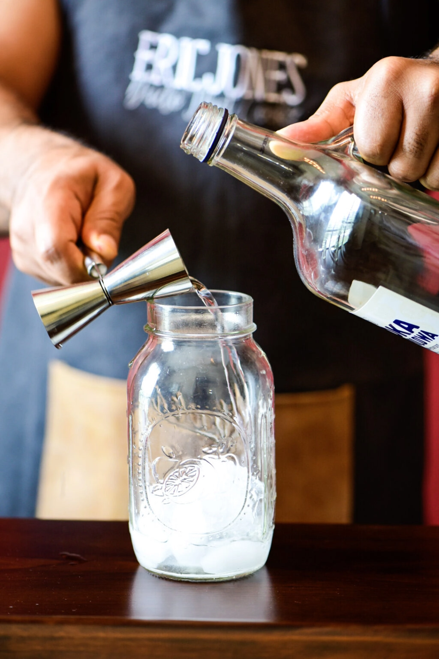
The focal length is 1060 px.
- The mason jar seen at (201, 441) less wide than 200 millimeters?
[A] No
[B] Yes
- B
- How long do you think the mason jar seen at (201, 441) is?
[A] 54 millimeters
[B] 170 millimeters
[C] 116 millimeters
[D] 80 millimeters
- B
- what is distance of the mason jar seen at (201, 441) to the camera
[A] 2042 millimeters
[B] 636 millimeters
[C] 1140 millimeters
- B
